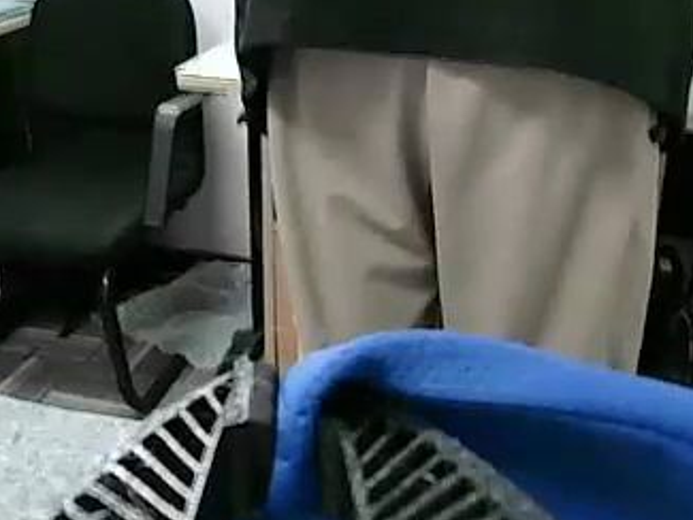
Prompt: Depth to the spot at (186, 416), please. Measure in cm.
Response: 11.7

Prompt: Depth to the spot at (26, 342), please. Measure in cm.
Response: 199.0

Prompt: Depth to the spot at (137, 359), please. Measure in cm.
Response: 188.7

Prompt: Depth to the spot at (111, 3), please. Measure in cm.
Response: 189.9

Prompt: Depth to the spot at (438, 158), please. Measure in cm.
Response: 71.0

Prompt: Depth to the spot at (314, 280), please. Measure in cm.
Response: 81.5

